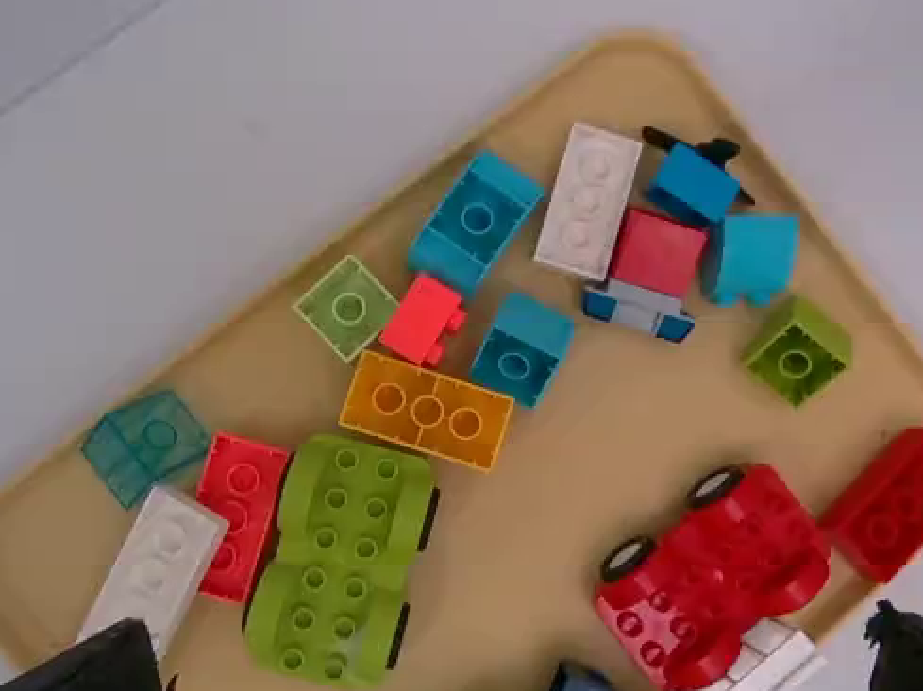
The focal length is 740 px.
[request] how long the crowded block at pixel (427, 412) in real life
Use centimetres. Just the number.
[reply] 6.6
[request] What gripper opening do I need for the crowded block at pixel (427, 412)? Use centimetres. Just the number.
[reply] 3.3
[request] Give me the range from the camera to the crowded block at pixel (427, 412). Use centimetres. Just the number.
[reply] 29.9
